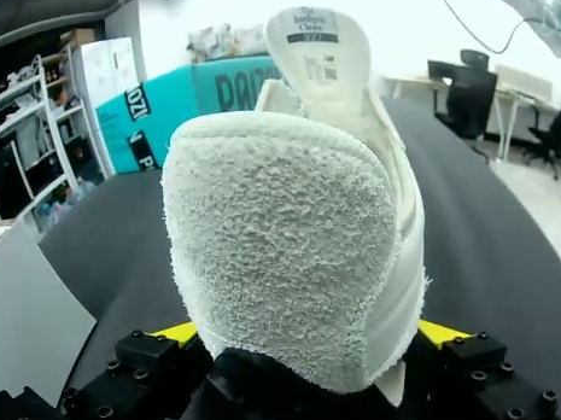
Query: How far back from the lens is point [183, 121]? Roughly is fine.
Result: 355 mm
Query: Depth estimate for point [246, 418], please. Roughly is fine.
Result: 89 mm
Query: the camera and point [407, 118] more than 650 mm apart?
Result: no
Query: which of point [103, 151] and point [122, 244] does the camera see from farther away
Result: point [103, 151]
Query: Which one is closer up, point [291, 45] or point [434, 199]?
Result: point [291, 45]
